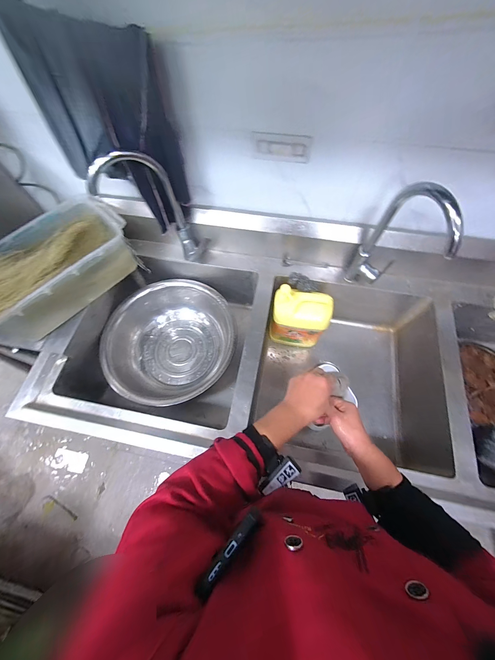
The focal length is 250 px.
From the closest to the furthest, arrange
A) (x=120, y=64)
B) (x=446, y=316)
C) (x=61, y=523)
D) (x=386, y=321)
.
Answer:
(x=120, y=64) → (x=446, y=316) → (x=386, y=321) → (x=61, y=523)

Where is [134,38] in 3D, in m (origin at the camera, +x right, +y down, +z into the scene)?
(-0.188, -0.483, 0.408)

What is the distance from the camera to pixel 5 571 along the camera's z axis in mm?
1167

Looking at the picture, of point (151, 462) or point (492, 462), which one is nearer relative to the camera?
point (492, 462)

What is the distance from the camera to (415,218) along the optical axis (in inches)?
27.63

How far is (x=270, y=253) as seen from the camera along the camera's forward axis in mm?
894

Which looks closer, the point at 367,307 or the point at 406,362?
the point at 406,362

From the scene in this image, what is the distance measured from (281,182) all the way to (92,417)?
0.817 m

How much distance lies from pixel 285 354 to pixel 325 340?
179mm

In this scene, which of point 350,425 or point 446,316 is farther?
point 446,316

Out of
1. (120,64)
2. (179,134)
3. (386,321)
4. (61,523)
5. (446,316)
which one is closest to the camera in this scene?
(120,64)

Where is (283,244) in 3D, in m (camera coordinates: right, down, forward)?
(0.131, -0.312, 0.901)

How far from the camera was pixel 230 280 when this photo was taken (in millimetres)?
920

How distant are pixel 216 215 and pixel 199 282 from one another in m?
0.251

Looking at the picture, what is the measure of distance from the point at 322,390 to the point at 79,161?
0.736 m

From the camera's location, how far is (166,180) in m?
0.634

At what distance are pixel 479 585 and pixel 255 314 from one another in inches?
25.60

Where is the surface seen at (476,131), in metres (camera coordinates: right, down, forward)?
(0.451, -0.390, 0.484)

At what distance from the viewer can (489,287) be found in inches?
31.52

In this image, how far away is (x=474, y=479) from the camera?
0.594m

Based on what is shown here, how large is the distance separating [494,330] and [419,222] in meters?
0.650

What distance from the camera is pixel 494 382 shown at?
2.708 ft

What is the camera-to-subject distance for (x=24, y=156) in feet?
2.427
